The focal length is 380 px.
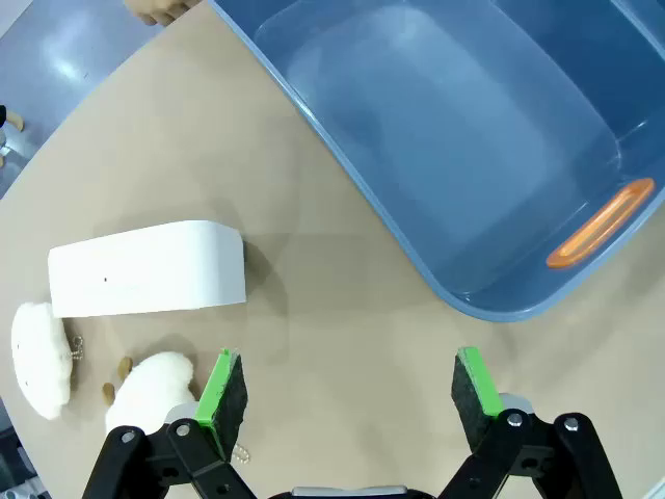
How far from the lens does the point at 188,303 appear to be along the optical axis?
0.599 ft

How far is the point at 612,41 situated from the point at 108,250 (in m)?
0.33

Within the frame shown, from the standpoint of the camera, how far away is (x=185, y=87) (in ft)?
0.92

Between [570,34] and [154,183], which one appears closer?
[570,34]

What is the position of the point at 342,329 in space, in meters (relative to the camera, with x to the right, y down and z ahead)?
(0.006, 0.047, 0.237)

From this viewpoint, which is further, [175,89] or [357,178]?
[175,89]

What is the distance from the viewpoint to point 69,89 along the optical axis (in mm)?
1352

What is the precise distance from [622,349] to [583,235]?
0.397 feet

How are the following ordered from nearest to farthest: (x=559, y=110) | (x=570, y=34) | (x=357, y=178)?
(x=357, y=178) → (x=570, y=34) → (x=559, y=110)

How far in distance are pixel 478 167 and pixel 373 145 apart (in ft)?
0.23

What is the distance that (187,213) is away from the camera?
26.3 centimetres

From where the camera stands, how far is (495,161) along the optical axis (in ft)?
0.75

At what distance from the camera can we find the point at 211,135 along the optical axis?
268 mm

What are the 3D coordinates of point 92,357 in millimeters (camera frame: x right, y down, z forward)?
(-200, 85, 263)

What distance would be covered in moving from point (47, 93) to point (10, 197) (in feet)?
5.61

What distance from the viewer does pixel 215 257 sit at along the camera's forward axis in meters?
0.19

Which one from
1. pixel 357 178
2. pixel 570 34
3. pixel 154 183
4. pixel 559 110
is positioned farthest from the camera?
pixel 154 183

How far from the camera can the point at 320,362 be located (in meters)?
0.24

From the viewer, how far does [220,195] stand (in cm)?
26.1

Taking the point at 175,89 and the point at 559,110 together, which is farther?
the point at 175,89

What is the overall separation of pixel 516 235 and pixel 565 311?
0.06 metres

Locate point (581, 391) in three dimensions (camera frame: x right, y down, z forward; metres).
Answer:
(0.171, 0.093, 0.207)

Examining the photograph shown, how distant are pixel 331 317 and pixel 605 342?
19.3 centimetres
